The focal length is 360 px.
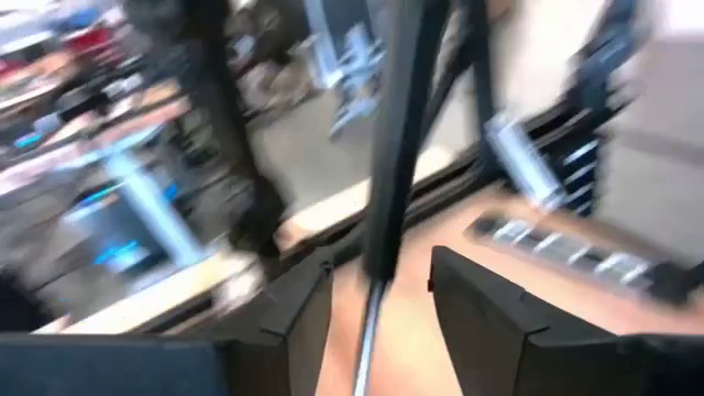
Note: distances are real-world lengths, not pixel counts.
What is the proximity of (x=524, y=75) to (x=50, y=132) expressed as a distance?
2.636m

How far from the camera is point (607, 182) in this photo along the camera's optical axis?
160.8 cm

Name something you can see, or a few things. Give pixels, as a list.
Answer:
- silver shaft (367,331)

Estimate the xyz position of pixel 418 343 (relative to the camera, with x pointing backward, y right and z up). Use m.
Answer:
(-0.377, 0.068, -0.152)

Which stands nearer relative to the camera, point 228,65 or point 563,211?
point 228,65

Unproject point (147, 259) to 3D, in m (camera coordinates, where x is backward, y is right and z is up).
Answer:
(-2.097, -1.222, -0.345)

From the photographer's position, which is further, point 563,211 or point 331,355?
point 563,211

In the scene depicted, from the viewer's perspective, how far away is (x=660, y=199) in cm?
144.1

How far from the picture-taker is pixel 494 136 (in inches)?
20.41

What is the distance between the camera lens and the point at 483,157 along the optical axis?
1.776ft

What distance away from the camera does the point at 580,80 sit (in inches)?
23.39

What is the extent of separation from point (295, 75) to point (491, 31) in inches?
137.57

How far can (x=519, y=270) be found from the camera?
0.416m

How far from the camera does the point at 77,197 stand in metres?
1.975

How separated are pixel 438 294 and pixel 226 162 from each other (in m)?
0.330

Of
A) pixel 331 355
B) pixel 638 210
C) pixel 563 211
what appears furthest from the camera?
pixel 638 210

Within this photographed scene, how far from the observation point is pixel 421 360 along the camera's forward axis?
14.21 inches

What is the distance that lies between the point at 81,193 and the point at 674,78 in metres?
3.595
